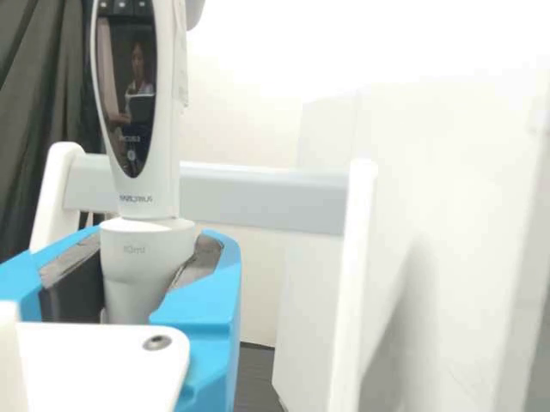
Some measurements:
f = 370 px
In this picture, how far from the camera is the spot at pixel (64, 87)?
121.4 centimetres
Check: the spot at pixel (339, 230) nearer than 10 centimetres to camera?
No
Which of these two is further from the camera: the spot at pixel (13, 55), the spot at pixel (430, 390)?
The spot at pixel (13, 55)
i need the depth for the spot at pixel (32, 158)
115.6 centimetres
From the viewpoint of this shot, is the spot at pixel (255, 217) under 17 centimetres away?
No
